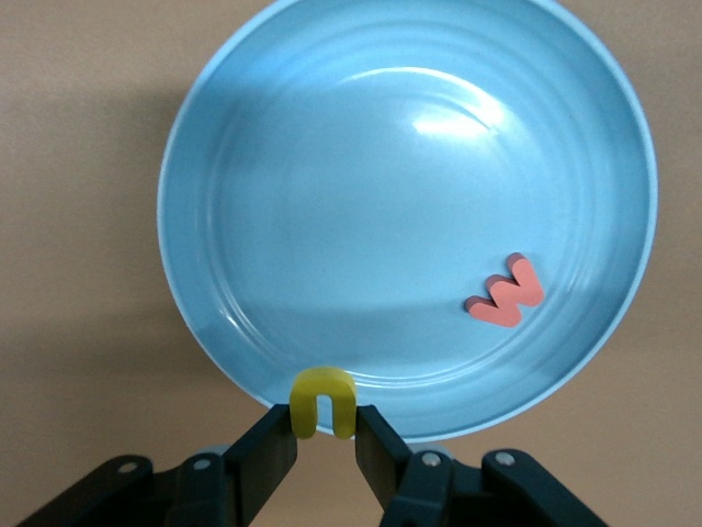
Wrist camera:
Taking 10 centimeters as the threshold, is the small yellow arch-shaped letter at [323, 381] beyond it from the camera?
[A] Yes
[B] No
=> [A] Yes
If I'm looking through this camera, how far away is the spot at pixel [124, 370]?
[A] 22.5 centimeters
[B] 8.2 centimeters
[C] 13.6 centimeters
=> [A] 22.5 centimeters
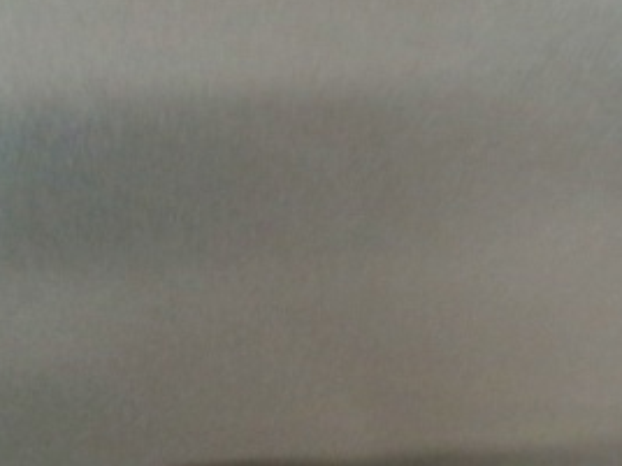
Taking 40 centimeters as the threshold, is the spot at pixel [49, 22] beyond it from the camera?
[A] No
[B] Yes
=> [A] No
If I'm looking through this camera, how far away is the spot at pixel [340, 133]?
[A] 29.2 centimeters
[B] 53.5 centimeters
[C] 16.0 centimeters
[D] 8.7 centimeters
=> [C] 16.0 centimeters
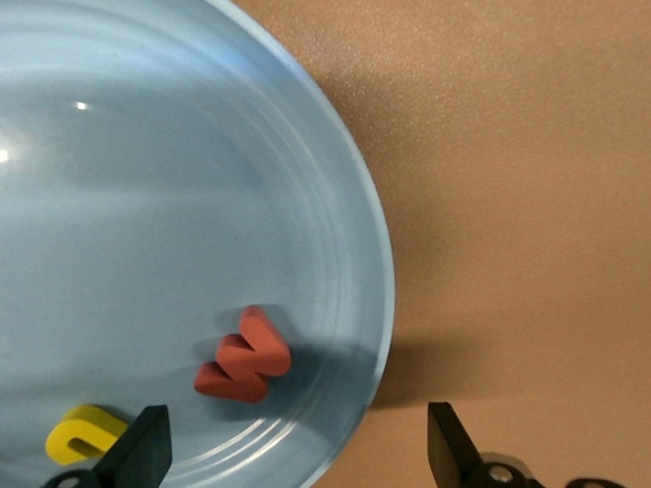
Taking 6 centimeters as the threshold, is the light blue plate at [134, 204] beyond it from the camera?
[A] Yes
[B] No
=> [A] Yes
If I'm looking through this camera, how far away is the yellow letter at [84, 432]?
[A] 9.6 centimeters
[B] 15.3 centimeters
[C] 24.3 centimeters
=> [B] 15.3 centimeters
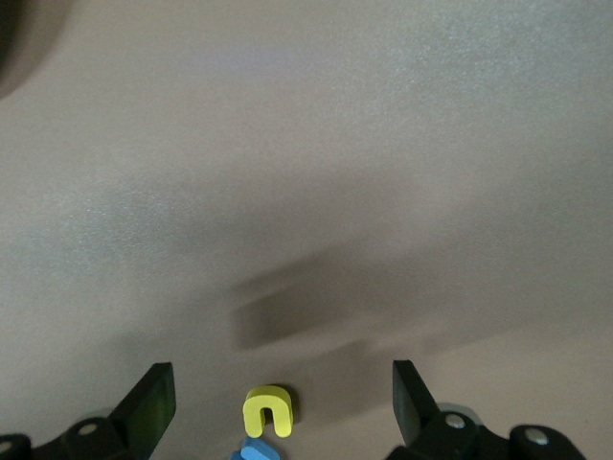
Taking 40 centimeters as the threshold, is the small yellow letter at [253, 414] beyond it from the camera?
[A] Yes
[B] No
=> [B] No
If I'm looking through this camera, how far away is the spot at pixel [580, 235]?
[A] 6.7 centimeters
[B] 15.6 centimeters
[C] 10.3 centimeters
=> [B] 15.6 centimeters
